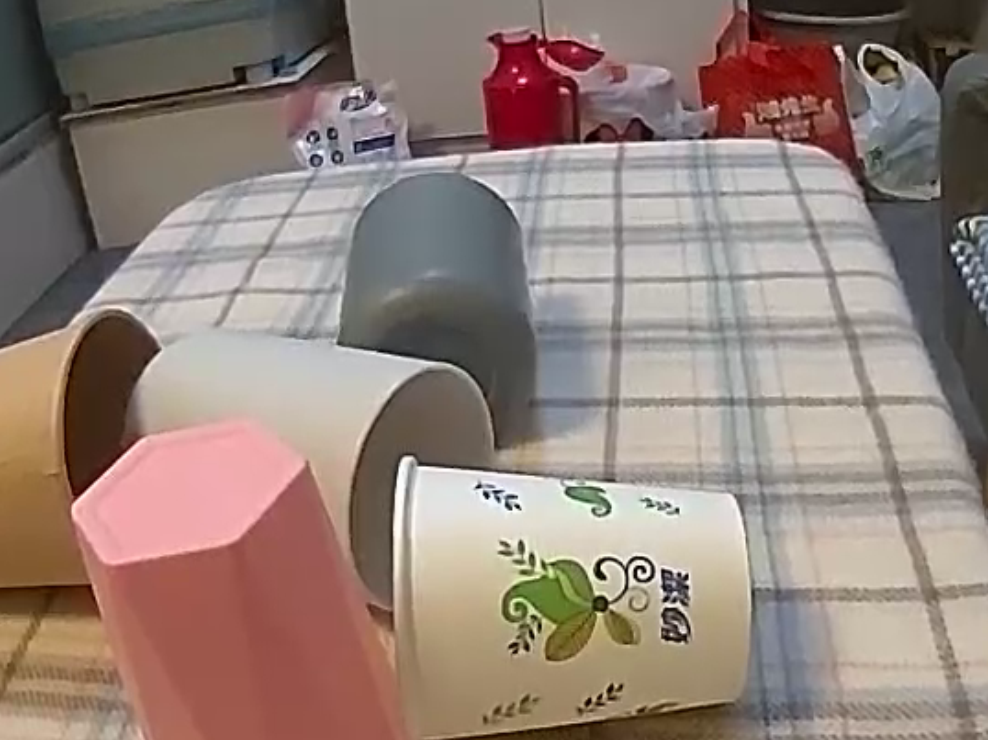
Asked which side of the pink cup located at <256, 672> the leaf-printed paper cup located at <542, 597> is on, which answer would be the truth, left or right?
Options: right | left
right
If this photo were printed on thin paper and held up to a light, would the white cup located at <359, 415> look to the left or right of the leaf-printed paper cup located at <542, 597> when seen from the back?
Options: left | right
right
Looking at this photo directly, which side of the picture is the pink cup located at <256, 672> on, right or left?
Options: right | left
left
